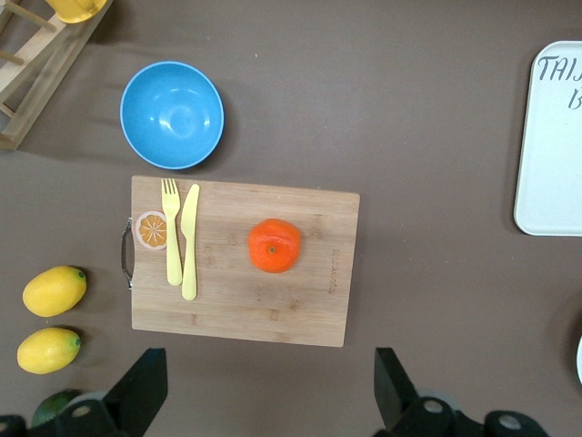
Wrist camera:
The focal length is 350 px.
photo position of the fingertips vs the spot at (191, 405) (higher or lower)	higher
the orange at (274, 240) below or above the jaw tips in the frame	above
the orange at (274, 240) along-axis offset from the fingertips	29.3 cm
